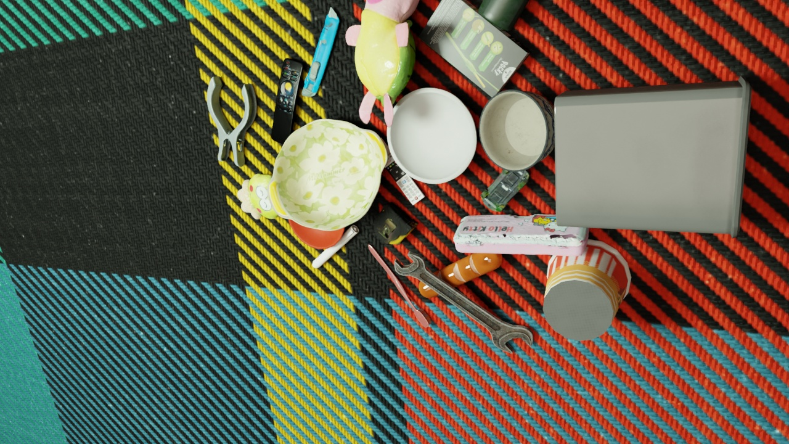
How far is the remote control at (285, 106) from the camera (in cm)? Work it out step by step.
Opposite edges: (293, 59), (278, 143)
Actual size across the view ≈ 15.2 cm
Size in the image = √((293 − 278)² + (143 − 59)²) = 85 px
Focal length ≈ 570 px
Distance = focal length × actual size ÷ size in the image = 570 × 15.2 ÷ 85 = 101.9 cm
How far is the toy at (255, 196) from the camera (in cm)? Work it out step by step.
Opposite edges: (257, 173), (257, 219)
Actual size across the view ≈ 8.8 cm
Size in the image = 219 − 173 = 46 px
Distance = focal length × actual size ÷ size in the image = 570 × 8.8 ÷ 46 = 109.0 cm
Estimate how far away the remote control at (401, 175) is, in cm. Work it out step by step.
Opposite edges: (385, 146), (424, 197)
Actual size across the view ≈ 10.9 cm
Size in the image = √((424 − 385)² + (197 − 146)²) = 64 px
Distance = focal length × actual size ÷ size in the image = 570 × 10.9 ÷ 64 = 97.1 cm
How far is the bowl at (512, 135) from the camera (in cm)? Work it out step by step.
Opposite edges: (516, 90), (516, 170)
Actual size across the view ≈ 11.6 cm
Size in the image = 170 − 90 = 80 px
Distance = focal length × actual size ÷ size in the image = 570 × 11.6 ÷ 80 = 82.7 cm
